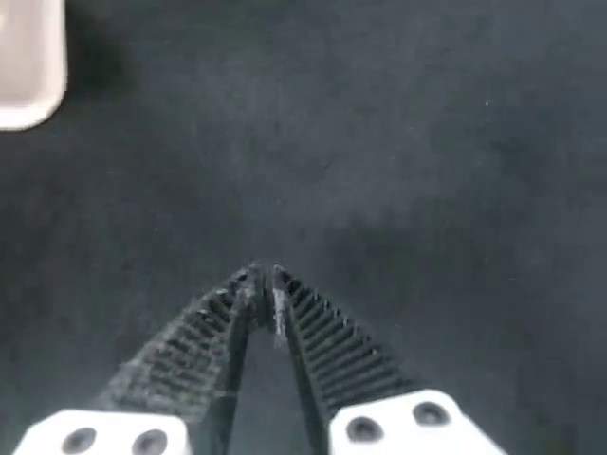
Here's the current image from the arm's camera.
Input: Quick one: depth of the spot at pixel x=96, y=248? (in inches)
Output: 6.7 inches
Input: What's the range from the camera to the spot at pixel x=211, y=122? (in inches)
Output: 7.1 inches
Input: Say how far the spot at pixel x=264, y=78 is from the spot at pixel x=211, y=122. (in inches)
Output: 1.2 inches
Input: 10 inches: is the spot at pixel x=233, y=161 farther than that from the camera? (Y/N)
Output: N
